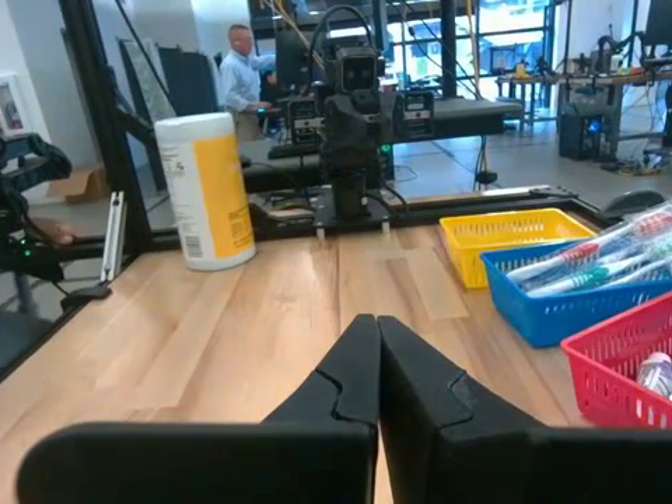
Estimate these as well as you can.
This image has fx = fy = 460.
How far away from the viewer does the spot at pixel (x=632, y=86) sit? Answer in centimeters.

approximately 468.7 centimeters

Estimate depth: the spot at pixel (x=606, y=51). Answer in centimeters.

approximately 435.0 centimeters

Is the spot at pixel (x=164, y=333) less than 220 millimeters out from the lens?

no

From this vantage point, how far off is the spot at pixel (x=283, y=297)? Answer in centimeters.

approximately 55.5 centimeters

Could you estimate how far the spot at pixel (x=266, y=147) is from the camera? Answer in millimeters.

approximately 1266 millimeters

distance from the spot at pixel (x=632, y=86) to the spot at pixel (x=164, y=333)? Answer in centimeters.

approximately 561.9 centimeters

